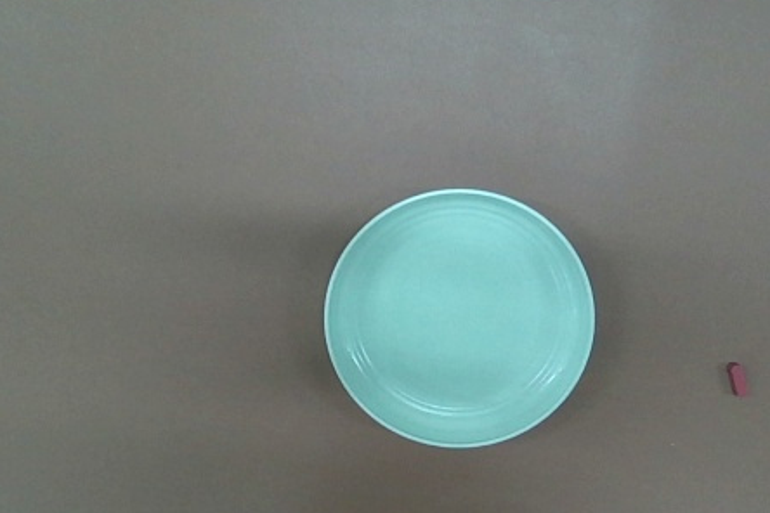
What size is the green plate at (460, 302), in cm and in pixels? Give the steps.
Actual span: about 19.7 cm
Edge pixels: (325, 318), (593, 318)
Apparent span = 593 - 325 = 268 px
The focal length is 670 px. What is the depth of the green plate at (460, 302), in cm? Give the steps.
Distance from the camera = focal length * actual span / apparent span = 670 * 19.7 / 268 = 49.2 cm
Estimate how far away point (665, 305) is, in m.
0.510
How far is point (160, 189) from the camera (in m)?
0.500
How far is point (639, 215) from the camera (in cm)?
49.3
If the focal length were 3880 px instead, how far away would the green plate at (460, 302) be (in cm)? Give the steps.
Distance from the camera = focal length * actual span / apparent span = 3880 * 19.7 / 268 = 285.2 cm
